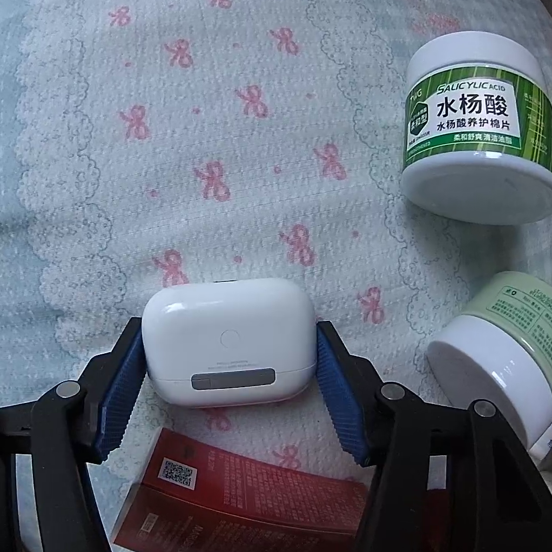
> Before I pick it up, is the white rounded plastic case wider than 100 mm? Answer yes or no.
No
> Can you tell how far the bed cover is from the camera?
Approx. 139 mm
> Find the depth of the white rounded plastic case.
Approx. 97 mm
> From where this photo was taken, how far away is the red carton?
Approx. 89 mm
